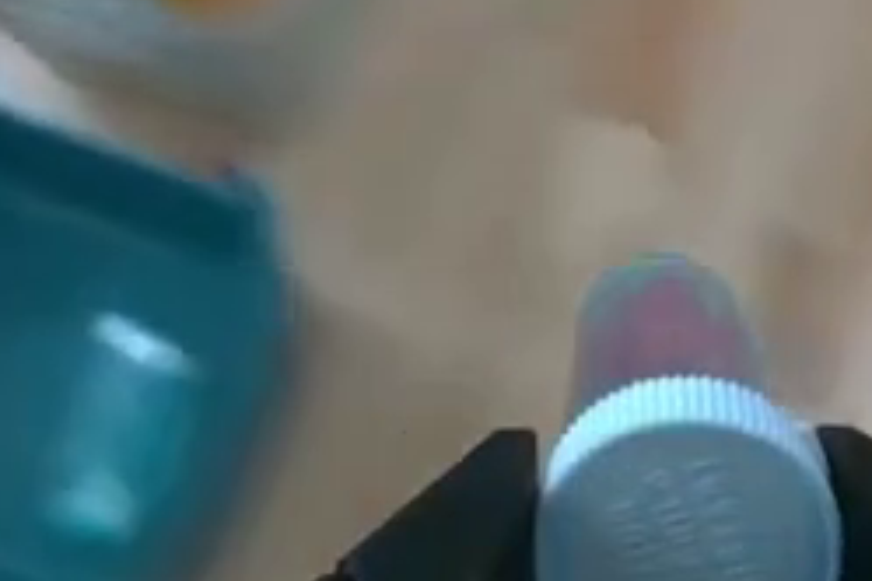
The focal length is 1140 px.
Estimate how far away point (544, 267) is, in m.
0.373
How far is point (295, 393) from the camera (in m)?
0.365
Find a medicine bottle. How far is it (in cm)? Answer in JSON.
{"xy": [663, 474], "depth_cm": 9.2}
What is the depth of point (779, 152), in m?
0.380
